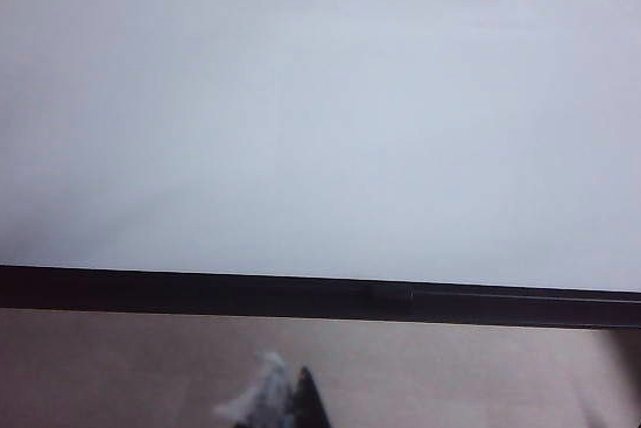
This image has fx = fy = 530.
I need to know whether the whiteboard at [332, 70] is less than 20 centimeters from the hand's fingertips.
no
